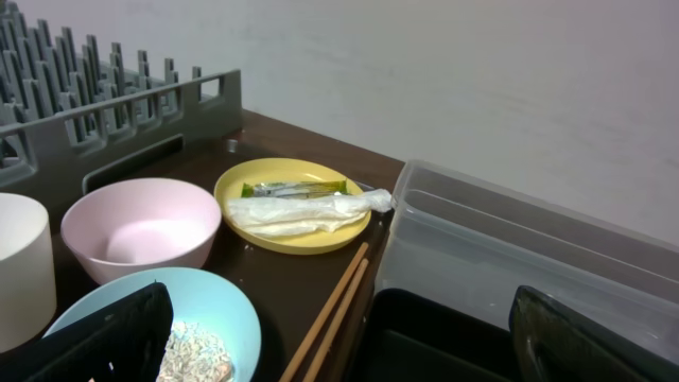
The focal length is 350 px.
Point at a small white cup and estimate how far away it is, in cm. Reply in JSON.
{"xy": [27, 263], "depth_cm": 20.9}
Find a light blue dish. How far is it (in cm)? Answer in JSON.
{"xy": [210, 302], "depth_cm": 24.6}
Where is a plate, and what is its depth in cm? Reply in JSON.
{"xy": [272, 169], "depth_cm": 48.4}
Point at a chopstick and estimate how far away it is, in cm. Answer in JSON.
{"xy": [331, 302], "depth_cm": 31.0}
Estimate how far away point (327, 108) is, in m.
0.634
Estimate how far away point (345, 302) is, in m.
0.310
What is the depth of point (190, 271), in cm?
24.8
